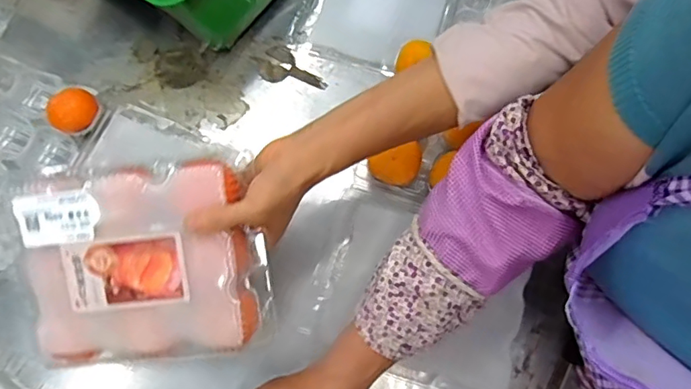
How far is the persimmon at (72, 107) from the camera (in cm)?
57.5
